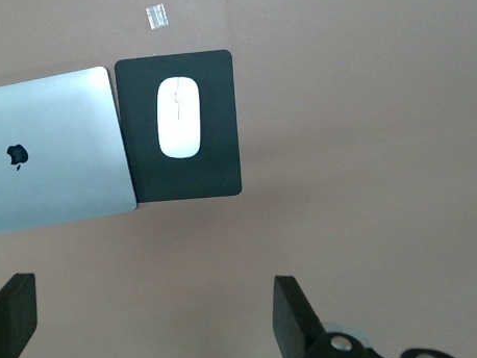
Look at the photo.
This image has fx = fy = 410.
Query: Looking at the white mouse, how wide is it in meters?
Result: Roughly 0.058 m
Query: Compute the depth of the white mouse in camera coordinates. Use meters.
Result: Roughly 0.560 m
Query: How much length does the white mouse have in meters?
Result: Roughly 0.112 m
